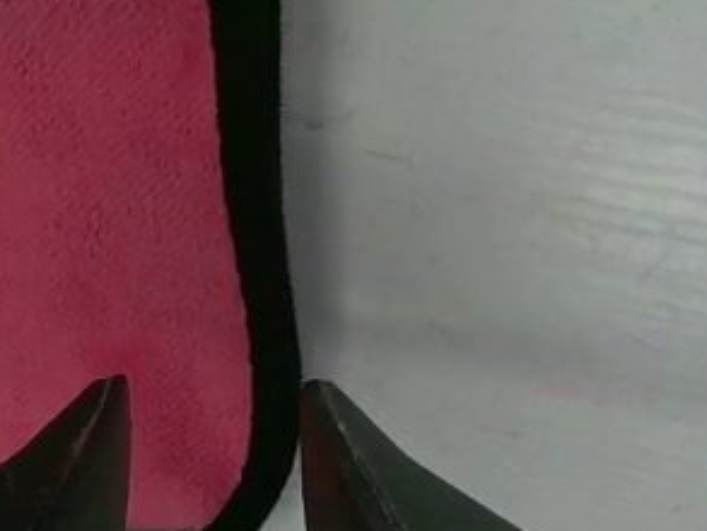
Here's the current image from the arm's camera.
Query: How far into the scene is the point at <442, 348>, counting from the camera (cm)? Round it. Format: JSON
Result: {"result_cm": 19}
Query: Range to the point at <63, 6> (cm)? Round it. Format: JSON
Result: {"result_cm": 16}
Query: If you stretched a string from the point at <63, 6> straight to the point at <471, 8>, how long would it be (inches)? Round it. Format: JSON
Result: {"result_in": 3}
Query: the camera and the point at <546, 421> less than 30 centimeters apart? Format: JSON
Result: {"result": true}
